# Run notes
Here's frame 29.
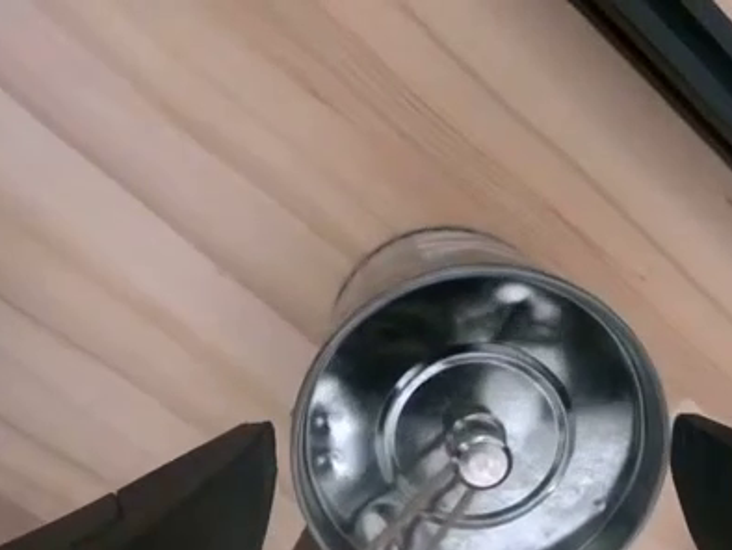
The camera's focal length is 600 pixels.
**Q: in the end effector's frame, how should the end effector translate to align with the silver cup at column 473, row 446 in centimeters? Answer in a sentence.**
To center the silver cup at column 473, row 446 on the tool axis, the gripper moves 0.0 cm to the left and 0.6 cm down.

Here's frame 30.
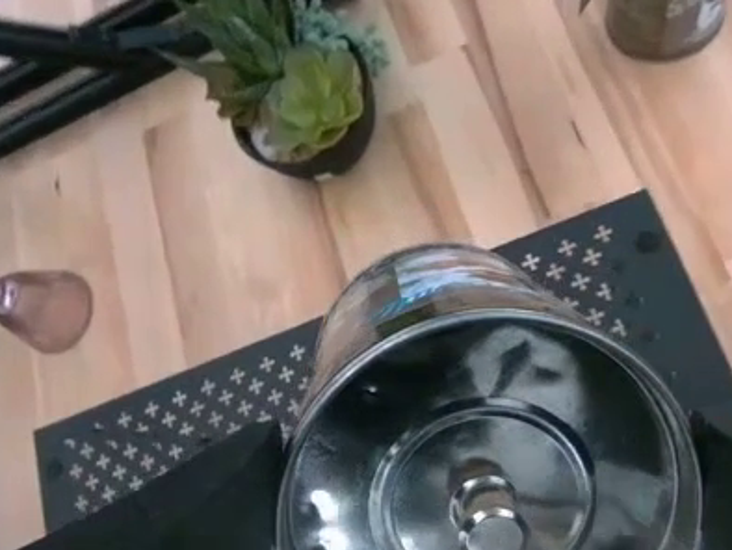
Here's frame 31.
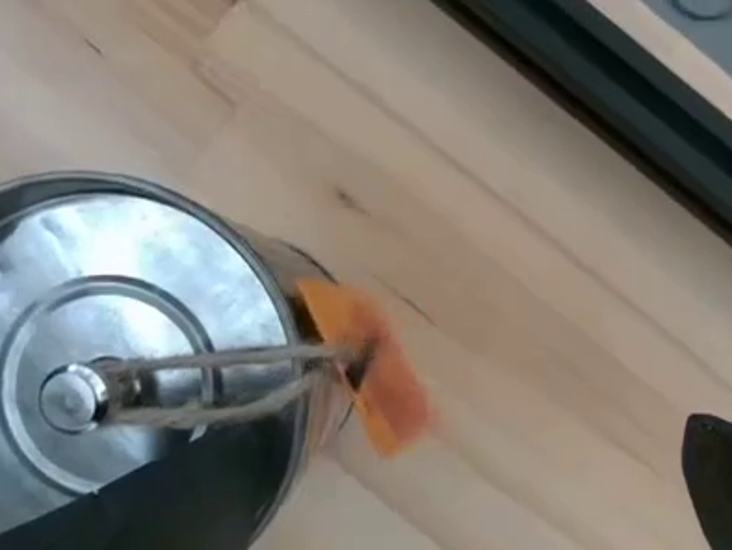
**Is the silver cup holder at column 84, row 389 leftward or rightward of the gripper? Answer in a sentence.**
Measured against the claw, the silver cup holder at column 84, row 389 lies left.

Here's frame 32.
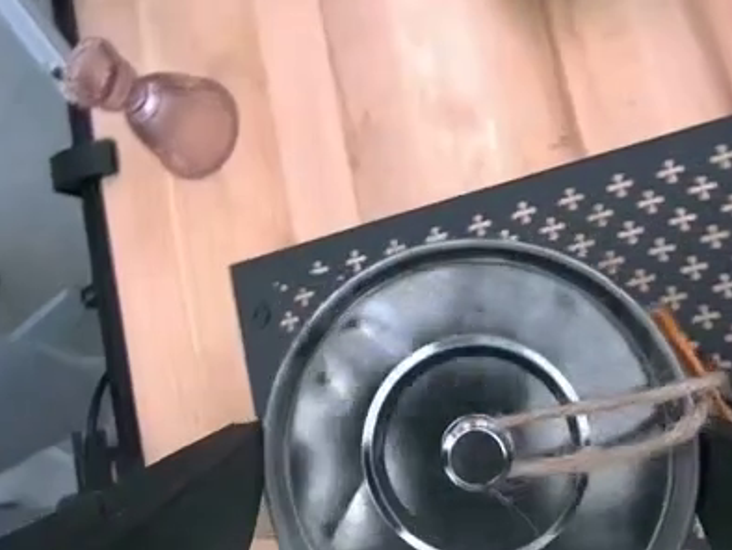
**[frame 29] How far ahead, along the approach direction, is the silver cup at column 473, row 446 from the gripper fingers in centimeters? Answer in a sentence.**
The approach depth from the fingertips to the silver cup at column 473, row 446 is about 0.7 cm.

